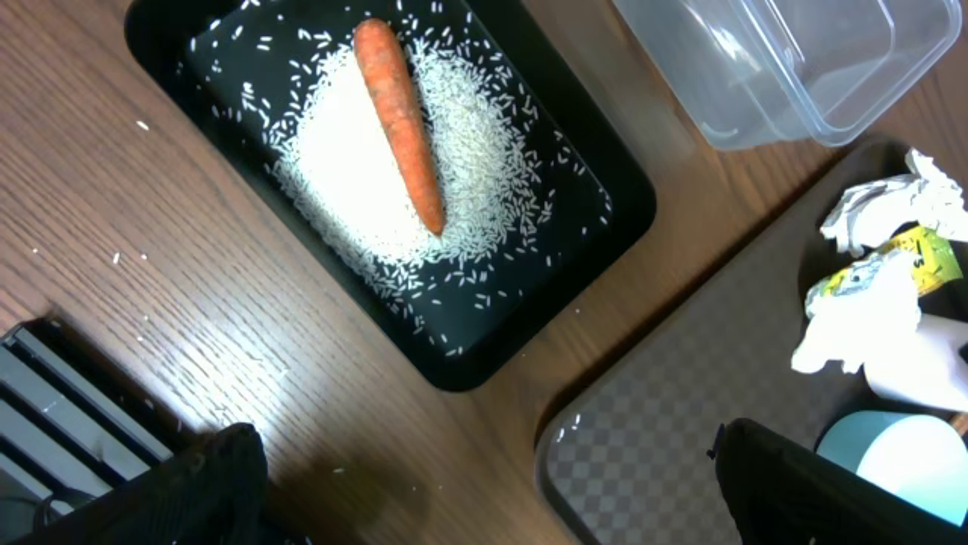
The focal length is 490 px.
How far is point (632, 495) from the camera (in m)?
0.36
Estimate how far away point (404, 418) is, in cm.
32.3
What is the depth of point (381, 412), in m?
0.32
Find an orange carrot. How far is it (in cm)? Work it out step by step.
Pixel: (378, 50)
Edge pixels: (386, 134), (421, 120)
Apparent size = √((421 - 386)² + (134 - 120)²) = 38 px
Physical size ≈ 2.2 cm
Distance = focal length × physical size / apparent size = 490 × 2.2 / 38 = 28.4 cm
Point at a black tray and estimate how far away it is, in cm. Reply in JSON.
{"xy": [607, 191], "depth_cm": 34.4}
